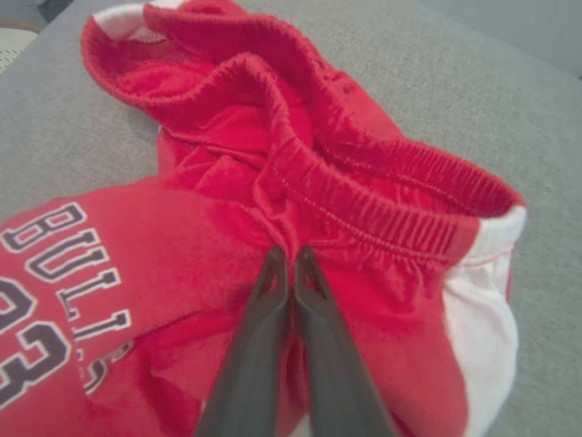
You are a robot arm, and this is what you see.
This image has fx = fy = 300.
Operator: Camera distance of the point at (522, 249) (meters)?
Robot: Estimated at 0.155 m.
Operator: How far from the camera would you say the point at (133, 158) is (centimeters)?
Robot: Close to 15.7 cm.
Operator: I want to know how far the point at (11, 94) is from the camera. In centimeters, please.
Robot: Its depth is about 17.1 cm.
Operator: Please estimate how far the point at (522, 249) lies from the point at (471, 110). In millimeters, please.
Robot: About 96 mm.
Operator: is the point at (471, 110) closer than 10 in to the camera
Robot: yes
